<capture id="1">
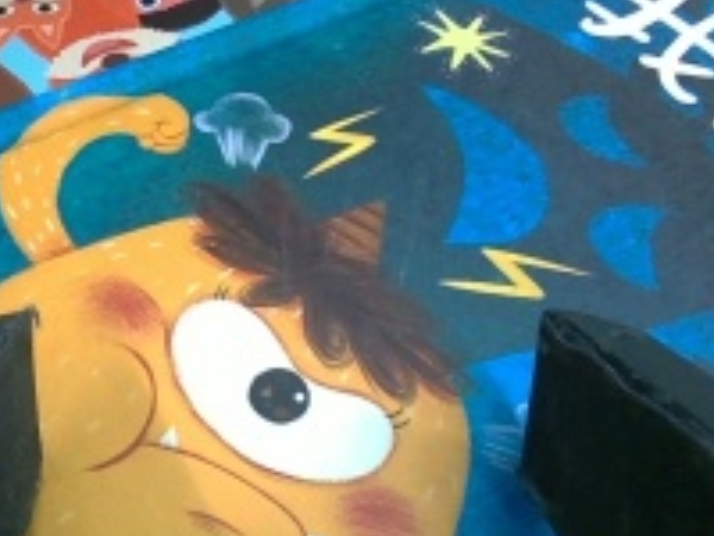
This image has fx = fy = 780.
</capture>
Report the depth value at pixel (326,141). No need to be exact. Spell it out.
fourteen centimetres
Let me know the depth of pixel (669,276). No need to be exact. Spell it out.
thirteen centimetres
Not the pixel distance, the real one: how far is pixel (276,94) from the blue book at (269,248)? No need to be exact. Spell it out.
three centimetres
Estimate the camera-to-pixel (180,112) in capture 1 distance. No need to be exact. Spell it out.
fourteen centimetres
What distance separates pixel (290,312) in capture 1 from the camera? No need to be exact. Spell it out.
twelve centimetres
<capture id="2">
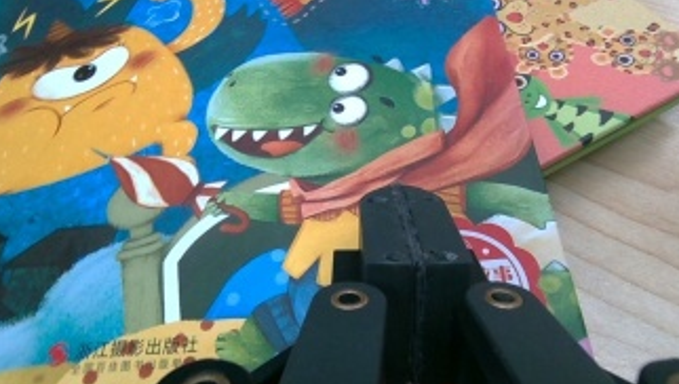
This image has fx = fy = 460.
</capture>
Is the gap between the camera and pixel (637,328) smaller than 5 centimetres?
no
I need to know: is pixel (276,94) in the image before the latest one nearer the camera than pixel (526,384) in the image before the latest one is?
no
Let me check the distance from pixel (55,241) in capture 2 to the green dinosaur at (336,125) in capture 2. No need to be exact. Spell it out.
nine centimetres
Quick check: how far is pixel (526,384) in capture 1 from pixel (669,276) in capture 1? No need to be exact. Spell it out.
three centimetres
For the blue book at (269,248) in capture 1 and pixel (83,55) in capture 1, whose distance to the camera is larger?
pixel (83,55) in capture 1
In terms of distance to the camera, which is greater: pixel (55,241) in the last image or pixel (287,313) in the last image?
pixel (55,241) in the last image
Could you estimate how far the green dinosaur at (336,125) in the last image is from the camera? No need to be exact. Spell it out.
fourteen centimetres
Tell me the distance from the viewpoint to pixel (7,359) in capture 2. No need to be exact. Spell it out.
twelve centimetres
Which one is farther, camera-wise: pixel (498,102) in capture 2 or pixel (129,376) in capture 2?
pixel (498,102) in capture 2
